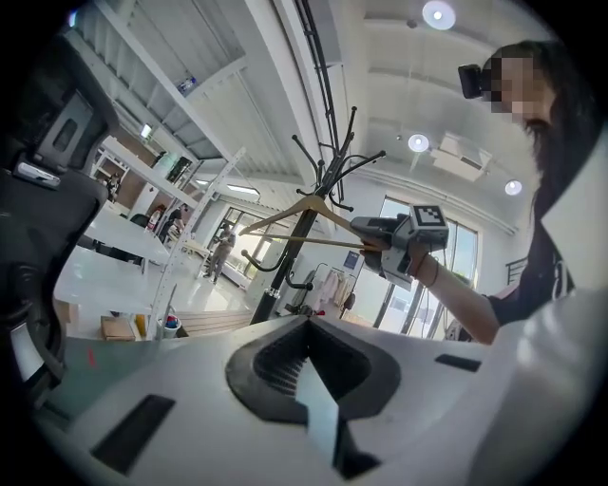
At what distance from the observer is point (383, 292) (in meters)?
3.255

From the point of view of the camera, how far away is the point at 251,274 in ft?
13.890

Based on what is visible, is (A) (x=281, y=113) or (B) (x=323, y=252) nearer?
(A) (x=281, y=113)

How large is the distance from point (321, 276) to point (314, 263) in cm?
41.6

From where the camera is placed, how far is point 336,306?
10.225 ft

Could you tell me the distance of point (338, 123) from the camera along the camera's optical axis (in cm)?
243.5

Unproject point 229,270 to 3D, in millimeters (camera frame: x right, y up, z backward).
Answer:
(-2492, -862, -4359)

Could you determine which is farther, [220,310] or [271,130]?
[220,310]

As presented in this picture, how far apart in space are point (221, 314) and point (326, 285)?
2.198 metres

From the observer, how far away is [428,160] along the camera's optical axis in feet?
9.933

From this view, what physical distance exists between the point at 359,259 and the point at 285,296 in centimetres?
210.9

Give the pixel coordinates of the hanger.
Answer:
(306, 219)

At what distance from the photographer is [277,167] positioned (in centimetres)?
253.9

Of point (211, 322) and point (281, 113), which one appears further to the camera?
point (211, 322)

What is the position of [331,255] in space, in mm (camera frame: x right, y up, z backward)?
(664, -309, -3656)

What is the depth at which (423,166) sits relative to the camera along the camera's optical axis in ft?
10.843

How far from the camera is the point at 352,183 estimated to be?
418.6 centimetres

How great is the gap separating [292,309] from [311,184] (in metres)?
2.786
